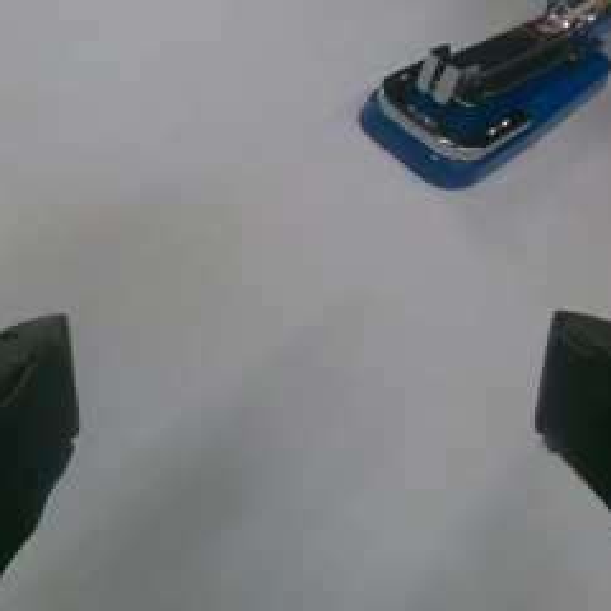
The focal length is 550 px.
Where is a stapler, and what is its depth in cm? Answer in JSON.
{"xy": [456, 113], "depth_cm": 21.8}
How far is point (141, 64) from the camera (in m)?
0.242
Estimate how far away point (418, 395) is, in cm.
16.5
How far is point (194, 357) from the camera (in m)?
0.164
